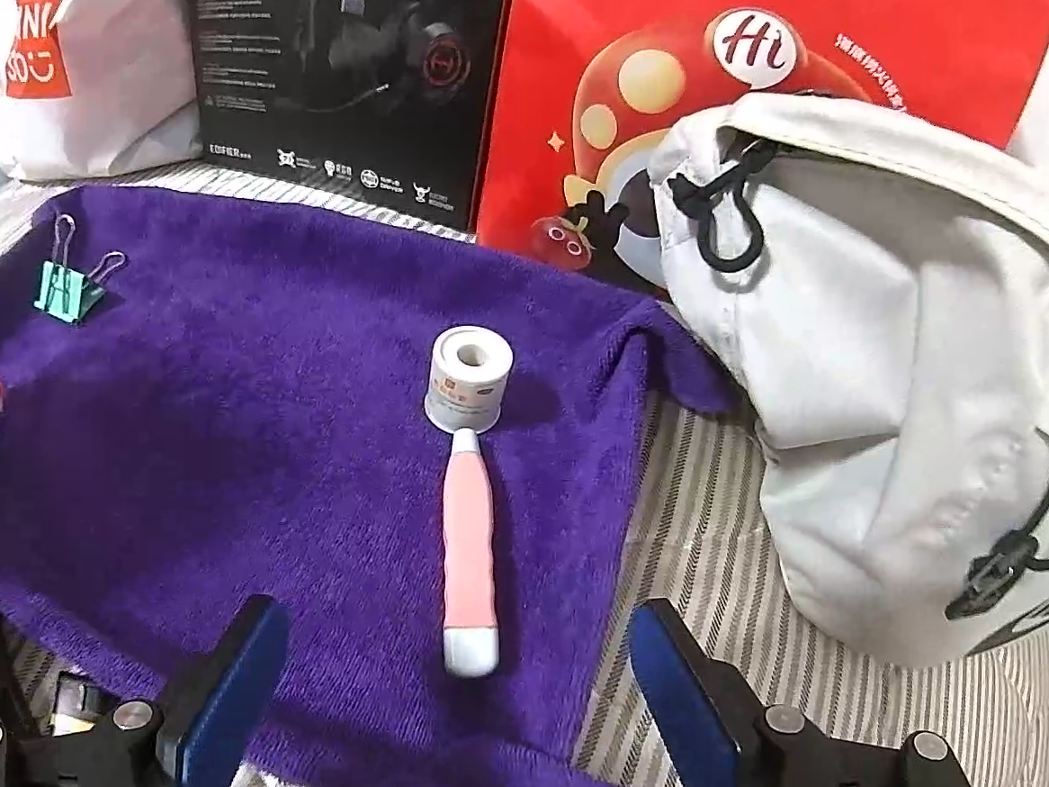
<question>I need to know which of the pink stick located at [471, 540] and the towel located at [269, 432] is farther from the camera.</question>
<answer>The towel</answer>
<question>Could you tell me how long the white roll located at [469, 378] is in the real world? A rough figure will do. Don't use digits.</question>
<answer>Four centimetres</answer>
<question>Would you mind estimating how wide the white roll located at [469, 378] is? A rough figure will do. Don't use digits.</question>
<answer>Three centimetres</answer>
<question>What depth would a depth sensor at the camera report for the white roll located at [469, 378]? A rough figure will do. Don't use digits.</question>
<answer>Nineteen centimetres</answer>
